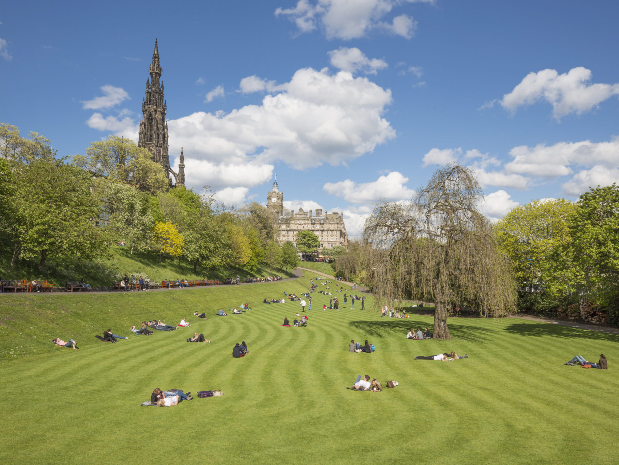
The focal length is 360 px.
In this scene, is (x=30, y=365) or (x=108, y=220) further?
(x=108, y=220)

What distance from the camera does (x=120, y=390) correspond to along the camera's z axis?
1541cm

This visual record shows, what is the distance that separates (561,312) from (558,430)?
3675cm

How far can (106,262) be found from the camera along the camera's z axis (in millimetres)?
45978

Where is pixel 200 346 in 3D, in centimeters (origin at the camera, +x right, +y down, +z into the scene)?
(-743, 771, 2432)

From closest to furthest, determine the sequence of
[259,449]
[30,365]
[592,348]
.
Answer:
[259,449]
[30,365]
[592,348]

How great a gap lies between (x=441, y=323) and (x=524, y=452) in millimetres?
16645

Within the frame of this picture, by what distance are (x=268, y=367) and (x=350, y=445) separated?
8.92 m

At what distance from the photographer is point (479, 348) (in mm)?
24677

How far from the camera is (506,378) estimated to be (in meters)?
18.0

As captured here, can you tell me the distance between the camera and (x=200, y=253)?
195 ft

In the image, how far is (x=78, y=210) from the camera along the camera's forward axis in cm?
3624

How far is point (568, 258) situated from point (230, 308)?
1441 inches

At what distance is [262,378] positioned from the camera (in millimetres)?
17449

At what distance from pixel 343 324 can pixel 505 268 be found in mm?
15245

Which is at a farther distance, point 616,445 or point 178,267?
point 178,267

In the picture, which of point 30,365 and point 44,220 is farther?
point 44,220

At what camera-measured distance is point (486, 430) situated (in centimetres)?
1223

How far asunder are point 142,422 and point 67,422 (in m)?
2.42

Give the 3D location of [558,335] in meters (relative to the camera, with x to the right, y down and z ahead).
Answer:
(20.66, 8.57, 30.19)

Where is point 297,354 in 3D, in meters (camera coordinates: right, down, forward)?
(-0.75, 7.61, 22.50)

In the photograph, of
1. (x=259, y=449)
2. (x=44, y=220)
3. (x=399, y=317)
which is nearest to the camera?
(x=259, y=449)

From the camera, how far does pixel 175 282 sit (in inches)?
2001
